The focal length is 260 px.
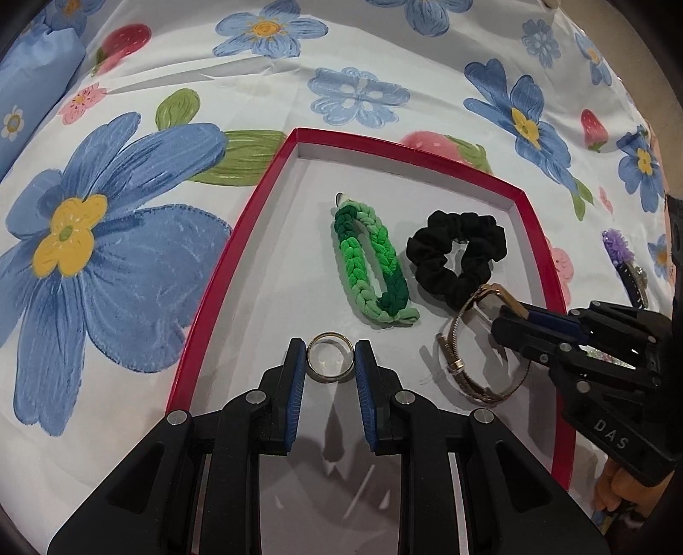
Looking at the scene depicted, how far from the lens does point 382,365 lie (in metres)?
0.13

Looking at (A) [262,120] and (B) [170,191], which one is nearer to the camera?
(B) [170,191]

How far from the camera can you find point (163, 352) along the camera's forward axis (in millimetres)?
108

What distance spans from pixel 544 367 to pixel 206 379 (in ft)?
0.69

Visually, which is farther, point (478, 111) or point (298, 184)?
point (478, 111)

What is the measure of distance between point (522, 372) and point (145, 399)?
216 mm

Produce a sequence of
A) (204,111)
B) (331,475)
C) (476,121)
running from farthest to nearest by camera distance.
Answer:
(476,121) → (204,111) → (331,475)

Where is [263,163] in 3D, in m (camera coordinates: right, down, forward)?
(-0.049, -0.087, 0.178)

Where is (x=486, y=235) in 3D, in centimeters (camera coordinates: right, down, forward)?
(10.5, -3.0, 15.1)

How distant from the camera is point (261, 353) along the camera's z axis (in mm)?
123

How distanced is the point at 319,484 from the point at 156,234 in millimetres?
161

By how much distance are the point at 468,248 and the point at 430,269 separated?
0.04 m

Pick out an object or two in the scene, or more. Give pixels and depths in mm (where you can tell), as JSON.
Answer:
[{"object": "black scrunchie", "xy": [459, 252], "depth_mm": 162}, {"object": "green braided band", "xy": [372, 265]}, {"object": "red-rimmed tray", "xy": [239, 252], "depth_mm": 136}, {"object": "gold ring", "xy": [331, 362]}, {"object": "purple hair clip", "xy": [623, 256]}]

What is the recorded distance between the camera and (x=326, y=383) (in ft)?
0.40

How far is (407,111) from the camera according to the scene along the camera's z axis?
0.24 meters

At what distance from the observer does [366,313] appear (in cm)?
13.8

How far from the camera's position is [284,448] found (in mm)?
67

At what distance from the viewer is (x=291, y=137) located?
180mm
